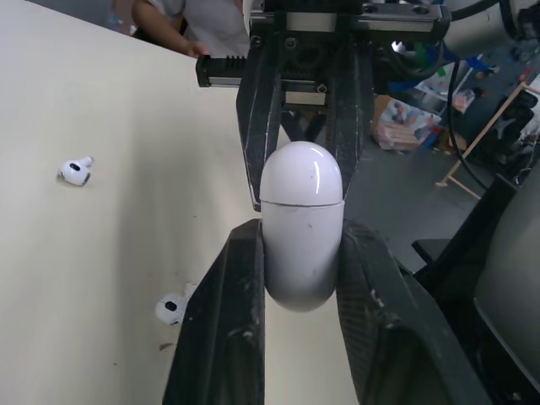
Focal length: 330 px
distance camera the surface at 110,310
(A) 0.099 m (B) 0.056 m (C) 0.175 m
(C) 0.175 m

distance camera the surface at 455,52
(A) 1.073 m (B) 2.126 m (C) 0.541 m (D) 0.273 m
(D) 0.273 m

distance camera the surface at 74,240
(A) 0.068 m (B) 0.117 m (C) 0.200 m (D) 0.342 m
(C) 0.200 m

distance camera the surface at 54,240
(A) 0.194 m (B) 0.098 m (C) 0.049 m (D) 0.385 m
(A) 0.194 m

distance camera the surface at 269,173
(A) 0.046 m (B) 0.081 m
(B) 0.081 m

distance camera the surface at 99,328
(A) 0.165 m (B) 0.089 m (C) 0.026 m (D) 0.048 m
(A) 0.165 m

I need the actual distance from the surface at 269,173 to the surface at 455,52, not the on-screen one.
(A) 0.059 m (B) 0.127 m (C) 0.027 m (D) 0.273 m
(D) 0.273 m

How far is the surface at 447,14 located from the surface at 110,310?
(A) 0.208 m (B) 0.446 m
(A) 0.208 m

